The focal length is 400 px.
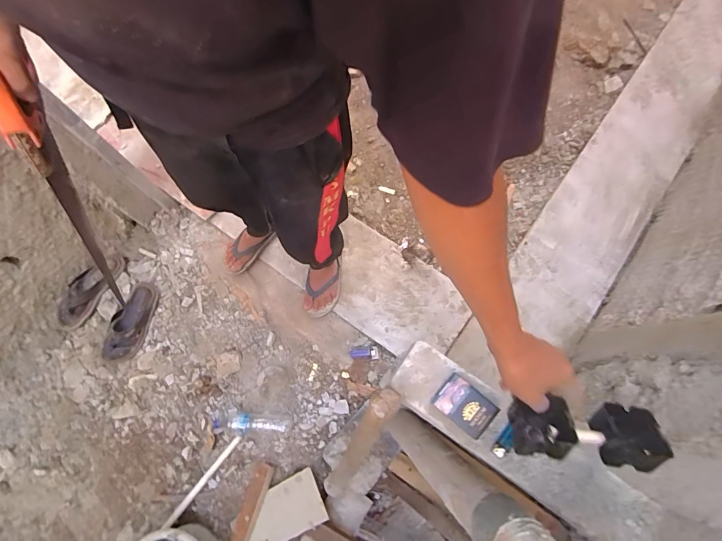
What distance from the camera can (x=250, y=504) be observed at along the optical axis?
1.135m

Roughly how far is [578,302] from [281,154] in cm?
106.9

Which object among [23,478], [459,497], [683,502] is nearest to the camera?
[683,502]

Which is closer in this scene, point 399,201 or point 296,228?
point 296,228

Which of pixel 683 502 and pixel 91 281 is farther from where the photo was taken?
pixel 91 281

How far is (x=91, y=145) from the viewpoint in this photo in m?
0.958

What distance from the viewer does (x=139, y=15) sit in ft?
0.633

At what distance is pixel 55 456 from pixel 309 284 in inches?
36.11

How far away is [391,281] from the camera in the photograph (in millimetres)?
1267

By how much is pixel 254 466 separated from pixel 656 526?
0.982m

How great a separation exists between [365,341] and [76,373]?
913mm

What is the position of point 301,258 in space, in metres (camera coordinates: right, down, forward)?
(-0.133, -0.027, 0.890)

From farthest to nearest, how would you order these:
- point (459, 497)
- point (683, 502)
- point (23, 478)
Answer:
point (23, 478) > point (459, 497) > point (683, 502)

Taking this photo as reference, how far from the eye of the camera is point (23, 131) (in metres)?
0.432

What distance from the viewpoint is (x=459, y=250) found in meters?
0.417

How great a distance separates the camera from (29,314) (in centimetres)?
118.4

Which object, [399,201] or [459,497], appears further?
[399,201]

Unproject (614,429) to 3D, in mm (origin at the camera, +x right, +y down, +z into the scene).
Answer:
(323, 203, 505)

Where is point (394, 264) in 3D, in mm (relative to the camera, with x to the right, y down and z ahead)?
(108, -21, 1285)

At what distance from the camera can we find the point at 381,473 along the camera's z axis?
1159 millimetres

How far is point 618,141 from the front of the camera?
1.344 m

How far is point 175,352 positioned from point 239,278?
308mm

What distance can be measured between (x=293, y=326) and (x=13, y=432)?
88.7 centimetres
